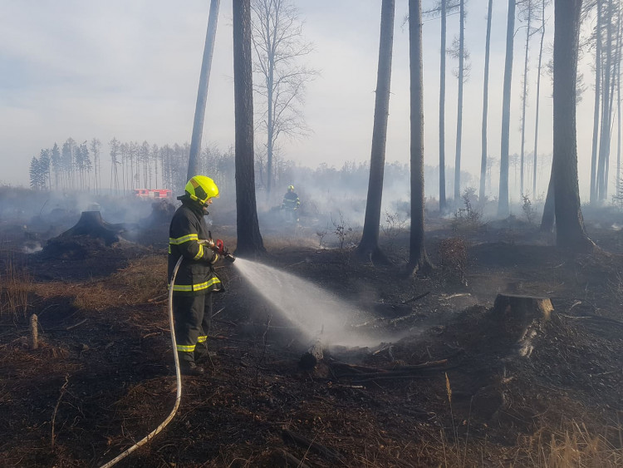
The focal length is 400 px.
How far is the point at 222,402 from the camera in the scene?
3754 millimetres

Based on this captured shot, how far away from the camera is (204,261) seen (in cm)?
464

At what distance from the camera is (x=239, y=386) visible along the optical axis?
162 inches

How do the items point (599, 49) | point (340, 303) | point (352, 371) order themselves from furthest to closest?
1. point (599, 49)
2. point (340, 303)
3. point (352, 371)

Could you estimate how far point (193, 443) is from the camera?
3.12 metres

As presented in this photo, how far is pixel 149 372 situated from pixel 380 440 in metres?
2.60

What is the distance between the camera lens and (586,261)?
8.88 meters

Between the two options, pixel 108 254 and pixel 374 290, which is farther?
pixel 108 254

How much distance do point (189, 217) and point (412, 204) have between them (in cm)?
668

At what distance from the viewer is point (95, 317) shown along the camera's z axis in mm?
6410

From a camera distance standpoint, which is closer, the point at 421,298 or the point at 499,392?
the point at 499,392

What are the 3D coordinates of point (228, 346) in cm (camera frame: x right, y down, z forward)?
(-114, 155, 555)

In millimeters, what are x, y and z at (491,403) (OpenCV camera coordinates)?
(1742, 1641, 3885)

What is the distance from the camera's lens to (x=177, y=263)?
173 inches

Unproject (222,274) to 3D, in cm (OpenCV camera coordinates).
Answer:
(-185, 85, 833)

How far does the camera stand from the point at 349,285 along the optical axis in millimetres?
8680

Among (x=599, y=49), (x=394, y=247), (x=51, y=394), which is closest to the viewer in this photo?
(x=51, y=394)

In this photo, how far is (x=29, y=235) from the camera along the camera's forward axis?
16.6m

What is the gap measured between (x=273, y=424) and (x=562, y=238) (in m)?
9.30

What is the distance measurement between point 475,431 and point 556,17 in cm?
1093

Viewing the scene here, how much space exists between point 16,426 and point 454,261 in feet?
26.7

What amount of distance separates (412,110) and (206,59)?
11.2m

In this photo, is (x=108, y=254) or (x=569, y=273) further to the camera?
(x=108, y=254)
